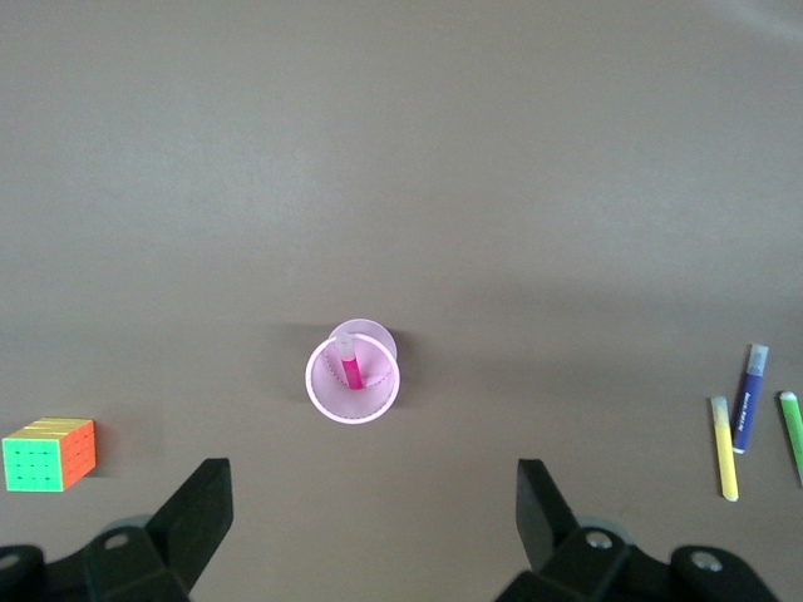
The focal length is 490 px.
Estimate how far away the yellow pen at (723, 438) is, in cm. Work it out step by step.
True size ≈ 12.9 cm
Endpoints: (718, 396), (731, 501)
Size in the image = √((731 - 718)² + (501 - 396)²) = 106 px
Distance from the camera = focal length × true size / size in the image = 490 × 12.9 / 106 = 59.6 cm
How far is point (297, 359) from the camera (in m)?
0.56
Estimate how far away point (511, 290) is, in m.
0.55
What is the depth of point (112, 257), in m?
0.55
